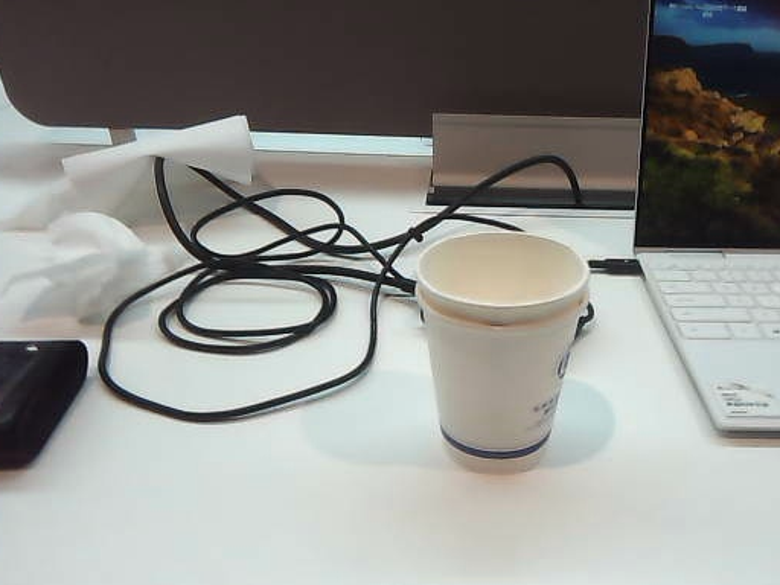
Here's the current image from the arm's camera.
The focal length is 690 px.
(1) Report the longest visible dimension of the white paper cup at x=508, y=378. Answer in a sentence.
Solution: The length of the white paper cup at x=508, y=378 is about 11.1 centimeters.
